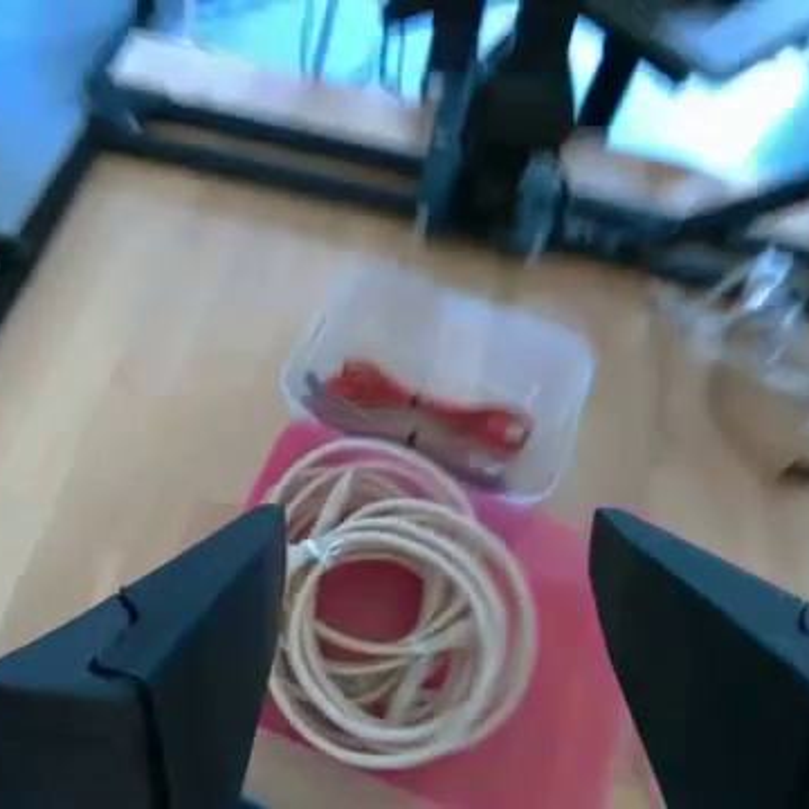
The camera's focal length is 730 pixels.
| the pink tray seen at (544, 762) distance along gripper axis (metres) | 0.232 |
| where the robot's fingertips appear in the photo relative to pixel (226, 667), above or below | above |
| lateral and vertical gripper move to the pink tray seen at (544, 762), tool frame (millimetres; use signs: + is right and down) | [92, 282] |
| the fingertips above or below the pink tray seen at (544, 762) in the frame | above |
